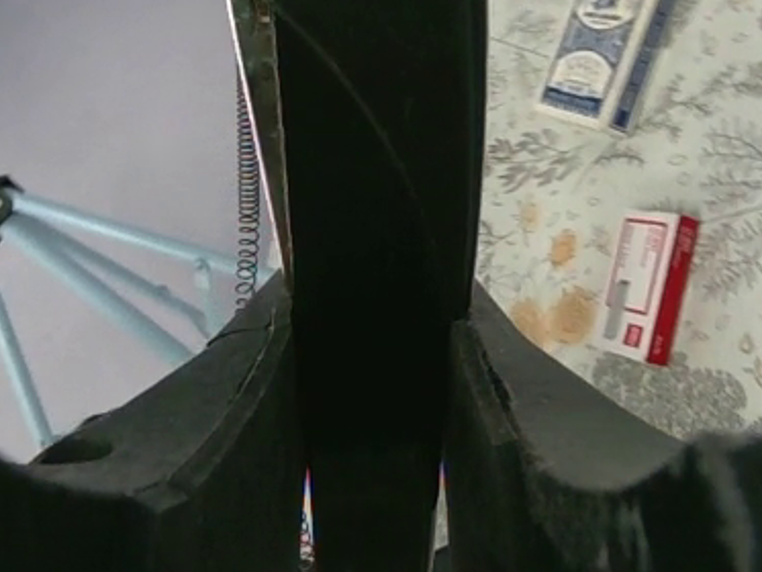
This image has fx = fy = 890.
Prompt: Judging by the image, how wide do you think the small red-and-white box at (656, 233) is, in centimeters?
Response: 3.4

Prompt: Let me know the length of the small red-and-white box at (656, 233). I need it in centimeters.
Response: 6.6

